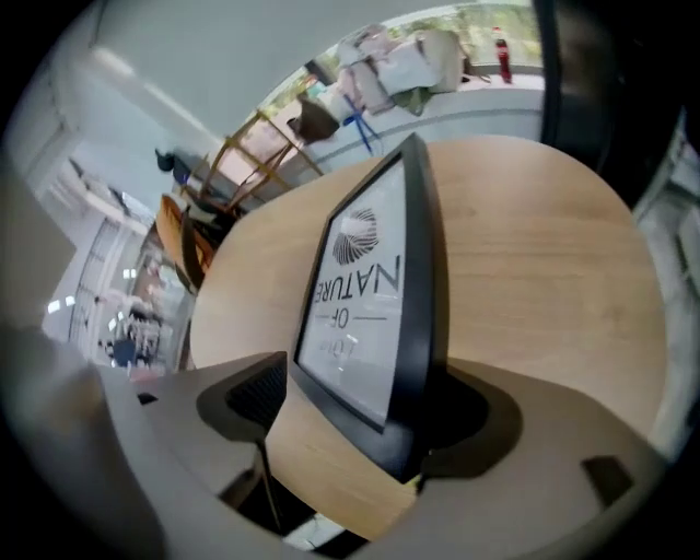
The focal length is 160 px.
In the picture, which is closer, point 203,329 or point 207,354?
point 207,354

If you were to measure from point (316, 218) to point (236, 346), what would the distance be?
10.37 inches

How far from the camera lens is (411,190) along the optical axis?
0.103 meters

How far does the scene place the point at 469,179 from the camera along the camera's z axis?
147 millimetres

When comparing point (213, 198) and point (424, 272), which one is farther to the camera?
point (213, 198)

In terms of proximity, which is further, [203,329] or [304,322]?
[203,329]

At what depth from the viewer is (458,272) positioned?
0.408ft

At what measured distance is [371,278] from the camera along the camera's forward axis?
115 mm

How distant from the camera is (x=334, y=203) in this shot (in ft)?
0.816

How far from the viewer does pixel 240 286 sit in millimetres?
320

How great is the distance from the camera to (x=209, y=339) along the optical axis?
32.5cm

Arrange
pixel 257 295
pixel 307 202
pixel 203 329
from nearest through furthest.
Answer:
1. pixel 257 295
2. pixel 307 202
3. pixel 203 329

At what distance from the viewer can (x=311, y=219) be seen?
0.266 m

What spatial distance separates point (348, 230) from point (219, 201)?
1341mm

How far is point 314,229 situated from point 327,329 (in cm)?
16.9

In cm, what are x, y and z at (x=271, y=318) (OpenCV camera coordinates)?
(-11.4, 5.9, 22.2)

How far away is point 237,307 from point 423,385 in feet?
1.129

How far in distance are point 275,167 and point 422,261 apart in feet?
2.615

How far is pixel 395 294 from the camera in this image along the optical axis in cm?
10.3

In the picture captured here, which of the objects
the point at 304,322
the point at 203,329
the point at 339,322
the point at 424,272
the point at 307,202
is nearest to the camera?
the point at 424,272

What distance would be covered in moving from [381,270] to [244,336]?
0.863 ft

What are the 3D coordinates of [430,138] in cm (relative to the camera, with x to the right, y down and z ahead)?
(36.0, -63.1, 57.3)

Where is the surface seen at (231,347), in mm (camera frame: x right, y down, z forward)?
(-224, 130, 258)
